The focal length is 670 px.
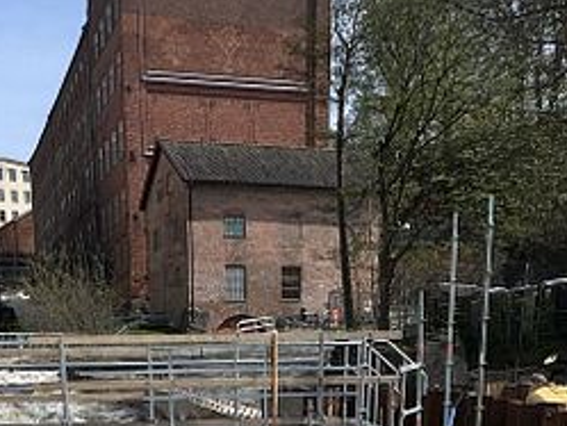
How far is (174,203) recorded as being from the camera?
3294cm

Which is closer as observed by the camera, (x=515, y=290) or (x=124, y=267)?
(x=515, y=290)

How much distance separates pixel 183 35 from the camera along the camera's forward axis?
126ft

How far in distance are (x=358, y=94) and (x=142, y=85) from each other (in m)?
16.2

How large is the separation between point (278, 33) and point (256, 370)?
3056 centimetres

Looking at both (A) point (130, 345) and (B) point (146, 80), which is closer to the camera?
(A) point (130, 345)

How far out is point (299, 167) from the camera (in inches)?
1365

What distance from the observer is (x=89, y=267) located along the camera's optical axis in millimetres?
45654

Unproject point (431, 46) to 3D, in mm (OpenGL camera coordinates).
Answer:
(4919, 5629, -24517)

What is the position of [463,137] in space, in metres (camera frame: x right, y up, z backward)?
(6.13, 2.53, -24.75)

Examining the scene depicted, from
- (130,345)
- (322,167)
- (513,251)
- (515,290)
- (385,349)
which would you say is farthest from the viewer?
(322,167)

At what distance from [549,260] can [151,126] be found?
70.6 feet

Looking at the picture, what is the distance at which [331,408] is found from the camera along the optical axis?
11092mm

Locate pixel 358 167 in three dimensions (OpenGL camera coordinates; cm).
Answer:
(272, 166, -2666)

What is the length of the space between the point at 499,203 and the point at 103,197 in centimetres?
2825

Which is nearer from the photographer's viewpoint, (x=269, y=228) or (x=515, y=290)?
(x=515, y=290)

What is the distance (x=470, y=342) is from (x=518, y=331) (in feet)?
5.21

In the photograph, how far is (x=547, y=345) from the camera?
831 inches

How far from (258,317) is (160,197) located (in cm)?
883

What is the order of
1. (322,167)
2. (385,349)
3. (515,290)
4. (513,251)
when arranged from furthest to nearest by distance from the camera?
1. (322,167)
2. (513,251)
3. (515,290)
4. (385,349)

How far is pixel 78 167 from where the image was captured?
53.8m

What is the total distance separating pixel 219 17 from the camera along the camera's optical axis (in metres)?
39.3

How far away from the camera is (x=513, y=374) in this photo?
15.9m
